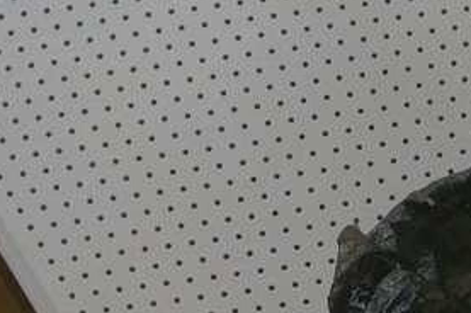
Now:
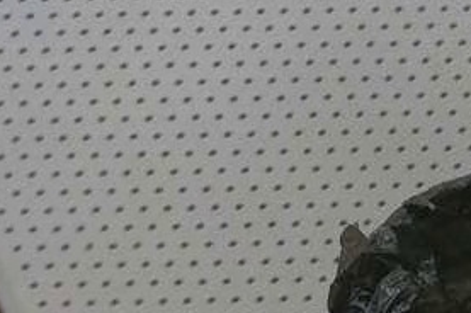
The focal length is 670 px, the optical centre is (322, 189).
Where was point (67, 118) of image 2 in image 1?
[63, 95]
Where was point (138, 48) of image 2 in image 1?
[125, 18]
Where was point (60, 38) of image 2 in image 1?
[47, 16]
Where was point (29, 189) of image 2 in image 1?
[35, 169]
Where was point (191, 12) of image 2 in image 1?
out of view
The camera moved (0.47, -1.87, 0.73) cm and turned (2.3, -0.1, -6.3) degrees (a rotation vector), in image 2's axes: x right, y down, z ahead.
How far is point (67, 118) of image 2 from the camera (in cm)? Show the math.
In image 1: (63, 95)
Lens distortion: small
Without the rotation = (63, 95) rotated by (-2.3, 0.1, 6.3) degrees = (76, 95)
Shift in y = 95 - 118 = -23 px
Pixels from centre = 95 - 189 = -94 px
Depth = (focal length · move down - pixels from centre · move ahead) / shift = (670 · (-1.87) - (-94) · 0.73) / (-23) = (-1252.9 - (-68.62)) / (-23) = -1184.28 / (-23) = 51.5 cm
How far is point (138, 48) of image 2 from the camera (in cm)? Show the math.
In image 1: (125, 18)
Lens distortion: small
Without the rotation = (125, 18) rotated by (-2.3, 0.1, 6.3) degrees = (146, 26)
Shift in y = 26 - 48 = -22 px
Pixels from centre = 26 - 189 = -163 px
Depth = (focal length · move down - pixels from centre · move ahead) / shift = (670 · (-1.87) - (-163) · 0.73) / (-22) = (-1252.9 - (-118.99)) / (-22) = -1133.91 / (-22) = 51.5 cm
